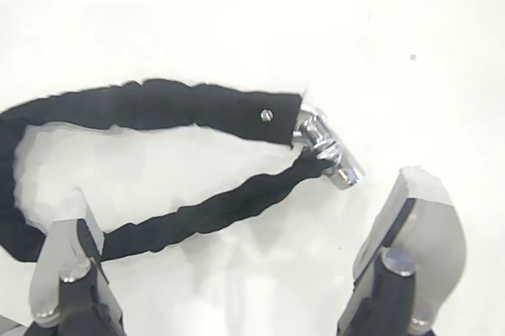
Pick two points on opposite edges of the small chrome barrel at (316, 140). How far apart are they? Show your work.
Real size ≈ 5.5 cm
Opposite edges: (298, 115), (350, 187)
Size in pixels = √((350 - 298)² + (187 - 115)²) = 89 px
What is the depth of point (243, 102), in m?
0.190
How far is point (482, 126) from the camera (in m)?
0.184
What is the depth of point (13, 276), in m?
0.236
